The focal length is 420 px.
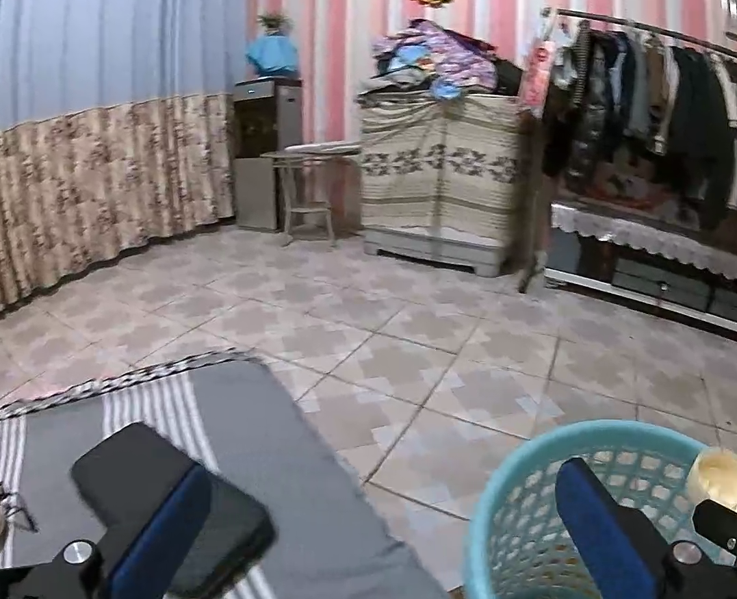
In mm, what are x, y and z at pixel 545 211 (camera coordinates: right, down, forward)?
(856, -450, 1923)

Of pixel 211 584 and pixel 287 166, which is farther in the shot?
pixel 287 166

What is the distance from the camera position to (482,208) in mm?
1866

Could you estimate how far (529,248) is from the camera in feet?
6.692

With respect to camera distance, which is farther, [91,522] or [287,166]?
[287,166]

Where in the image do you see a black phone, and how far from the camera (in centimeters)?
(227,528), 20.6 centimeters

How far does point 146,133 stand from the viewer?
220.1cm

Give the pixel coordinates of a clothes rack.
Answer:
(724,117)

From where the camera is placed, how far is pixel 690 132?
1.222m

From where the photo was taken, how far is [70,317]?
5.228 feet

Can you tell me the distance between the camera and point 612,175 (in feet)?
6.112

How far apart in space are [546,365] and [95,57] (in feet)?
8.873

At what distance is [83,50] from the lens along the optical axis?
5.407 ft

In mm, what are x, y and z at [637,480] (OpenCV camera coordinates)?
(222, 143, 273)

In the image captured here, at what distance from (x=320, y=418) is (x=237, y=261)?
4.488 feet

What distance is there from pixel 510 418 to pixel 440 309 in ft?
2.228

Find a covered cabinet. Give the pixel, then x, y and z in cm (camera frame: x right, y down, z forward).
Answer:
[436, 179], at (31.3, -56.6, 190.7)

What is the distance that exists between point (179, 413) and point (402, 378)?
0.941 metres

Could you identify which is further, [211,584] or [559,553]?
[559,553]

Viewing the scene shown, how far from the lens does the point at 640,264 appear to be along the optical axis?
1636mm
